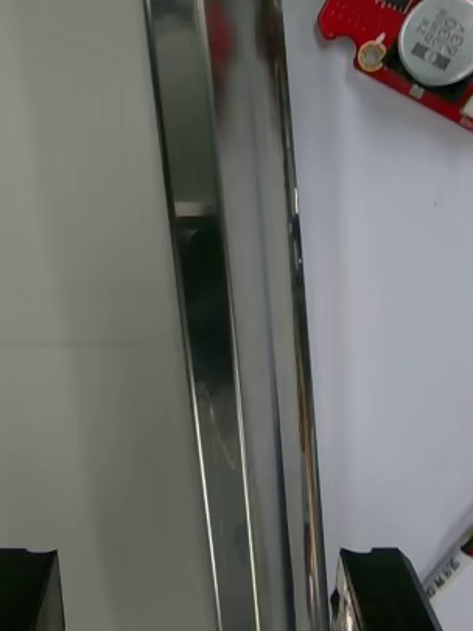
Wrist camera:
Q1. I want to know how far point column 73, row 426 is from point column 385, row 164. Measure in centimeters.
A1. roughly 11.9 centimeters

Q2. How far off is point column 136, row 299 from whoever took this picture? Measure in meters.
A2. Depth: 0.170 meters.

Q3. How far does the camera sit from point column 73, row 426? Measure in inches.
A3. Roughly 7.5 inches from the viewpoint.

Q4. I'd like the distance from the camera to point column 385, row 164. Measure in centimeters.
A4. That's 14.2 centimeters.

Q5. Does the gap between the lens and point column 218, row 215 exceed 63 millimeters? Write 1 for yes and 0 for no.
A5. 1

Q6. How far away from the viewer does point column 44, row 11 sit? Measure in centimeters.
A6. Looks like 14.4 centimeters.

